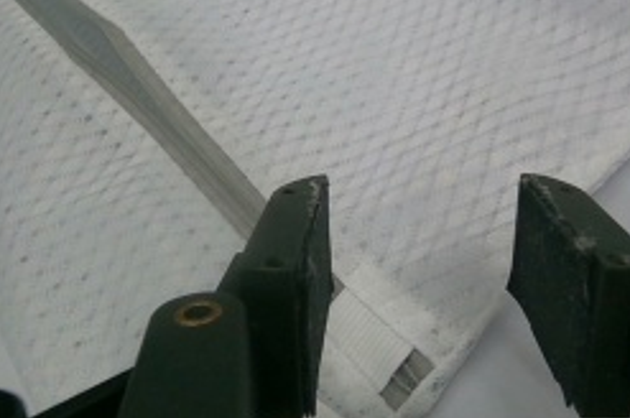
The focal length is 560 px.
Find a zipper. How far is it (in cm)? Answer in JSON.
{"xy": [98, 44], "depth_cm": 20.3}
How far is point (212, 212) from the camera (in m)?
0.16
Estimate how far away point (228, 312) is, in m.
0.07
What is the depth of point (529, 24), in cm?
17.5
